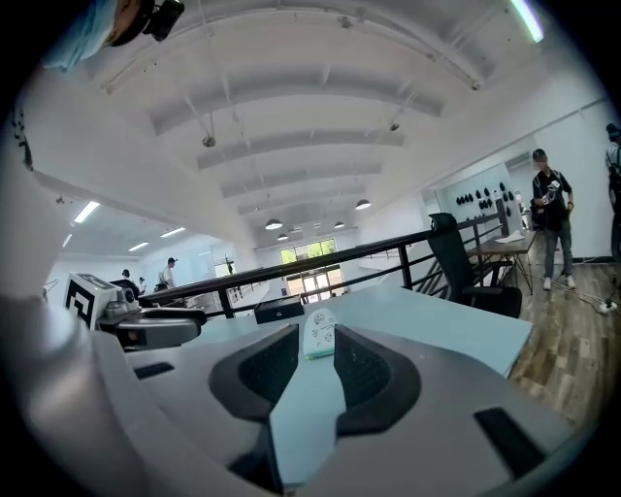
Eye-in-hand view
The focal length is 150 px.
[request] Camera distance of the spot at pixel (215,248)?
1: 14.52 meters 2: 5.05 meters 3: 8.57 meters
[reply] 2
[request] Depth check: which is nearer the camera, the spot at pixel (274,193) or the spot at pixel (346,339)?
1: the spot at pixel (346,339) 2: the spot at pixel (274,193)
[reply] 1
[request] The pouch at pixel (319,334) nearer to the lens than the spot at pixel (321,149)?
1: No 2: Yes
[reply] 2
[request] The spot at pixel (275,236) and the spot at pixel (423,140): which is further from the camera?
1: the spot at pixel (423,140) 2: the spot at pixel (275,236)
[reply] 2
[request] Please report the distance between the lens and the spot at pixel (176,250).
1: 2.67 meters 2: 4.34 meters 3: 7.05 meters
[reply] 2
